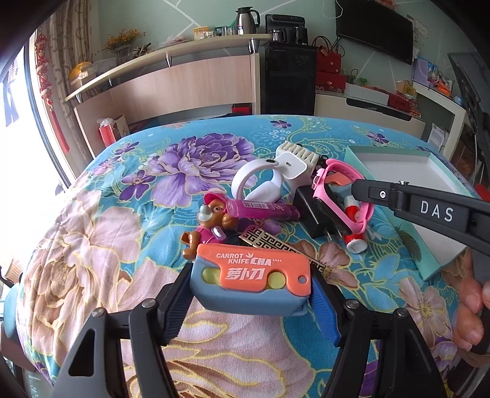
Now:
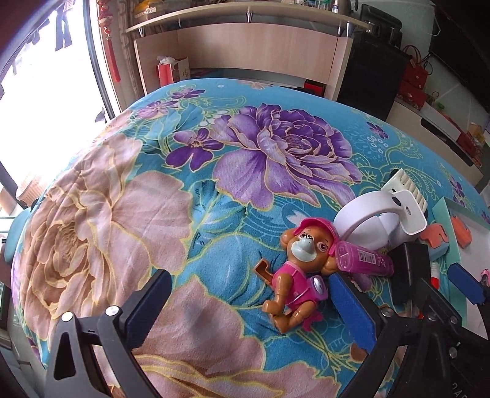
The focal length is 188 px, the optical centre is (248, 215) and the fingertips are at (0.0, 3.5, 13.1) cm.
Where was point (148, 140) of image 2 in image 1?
[104, 188]
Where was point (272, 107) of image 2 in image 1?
[189, 139]
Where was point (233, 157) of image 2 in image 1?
[162, 182]
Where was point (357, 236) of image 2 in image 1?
[255, 198]
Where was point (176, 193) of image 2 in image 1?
[129, 215]
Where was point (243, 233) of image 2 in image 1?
[174, 224]
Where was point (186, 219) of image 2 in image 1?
[138, 228]
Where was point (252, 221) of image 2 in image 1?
[179, 215]
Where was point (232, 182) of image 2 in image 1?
[164, 197]
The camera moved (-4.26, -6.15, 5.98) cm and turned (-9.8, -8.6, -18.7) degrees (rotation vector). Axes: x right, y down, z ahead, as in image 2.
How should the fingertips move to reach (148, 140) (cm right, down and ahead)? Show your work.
Same point in image 1: (104, 188)
Lens distortion: too large to triangulate
Estimated depth ≈ 19.7 cm
Right of the camera ≈ -12.4 cm
Down from the camera ≈ -9.3 cm
From the fingertips = (right, down, depth) - fingertips = (-12.4, -9.3, 19.7) - (0.0, 3.5, 13.1) = (-12.4, -12.8, 6.6) cm
Would the fingertips close on that exact spot? no
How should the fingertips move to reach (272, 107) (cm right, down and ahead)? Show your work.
Same point in image 1: (189, 139)
Lens distortion: too large to triangulate
Estimated depth ≈ 27.0 cm
Right of the camera ≈ 3.8 cm
Down from the camera ≈ -17.7 cm
From the fingertips = (right, down, depth) - fingertips = (3.8, -17.7, 27.0) - (0.0, 3.5, 13.1) = (3.8, -21.2, 13.9) cm
Would the fingertips close on that exact spot? no
